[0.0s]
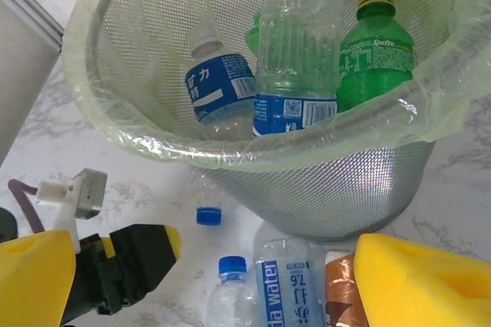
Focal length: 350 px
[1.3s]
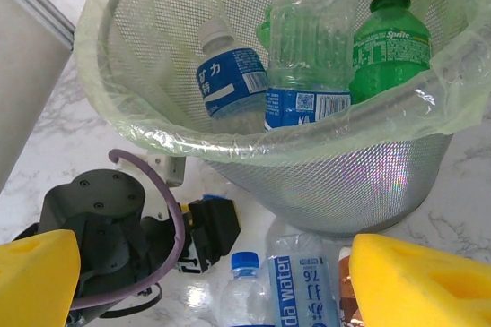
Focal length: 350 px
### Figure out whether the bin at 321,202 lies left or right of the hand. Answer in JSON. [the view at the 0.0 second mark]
{"estimate": "right"}

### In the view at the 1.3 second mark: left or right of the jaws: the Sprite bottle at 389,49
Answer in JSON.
{"estimate": "right"}

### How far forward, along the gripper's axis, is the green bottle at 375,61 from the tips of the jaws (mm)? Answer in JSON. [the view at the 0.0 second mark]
{"estimate_mm": 194}

